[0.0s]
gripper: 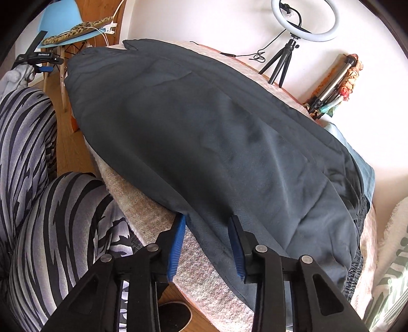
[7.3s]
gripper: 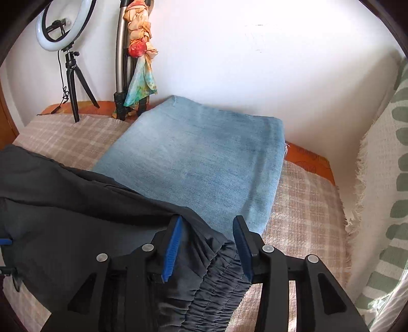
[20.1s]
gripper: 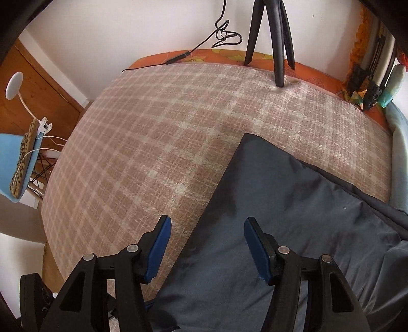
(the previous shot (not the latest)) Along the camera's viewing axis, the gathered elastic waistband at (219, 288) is eleven centimetres out.
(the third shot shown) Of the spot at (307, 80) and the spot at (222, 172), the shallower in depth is the spot at (222, 172).
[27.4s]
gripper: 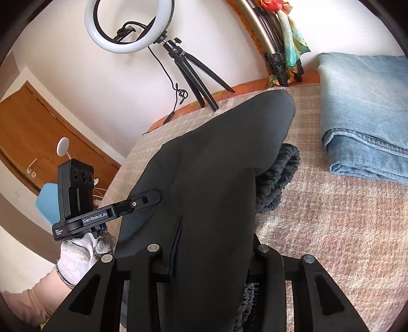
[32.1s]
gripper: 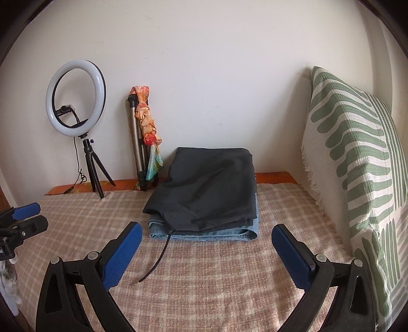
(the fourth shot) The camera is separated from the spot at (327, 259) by eight centimetres.
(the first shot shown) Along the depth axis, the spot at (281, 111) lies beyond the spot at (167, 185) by seventeen centimetres.
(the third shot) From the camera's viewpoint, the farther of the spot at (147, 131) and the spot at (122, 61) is the spot at (122, 61).
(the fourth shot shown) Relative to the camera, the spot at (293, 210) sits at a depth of thirteen centimetres.
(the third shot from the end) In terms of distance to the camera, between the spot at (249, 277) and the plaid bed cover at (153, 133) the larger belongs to the plaid bed cover at (153, 133).
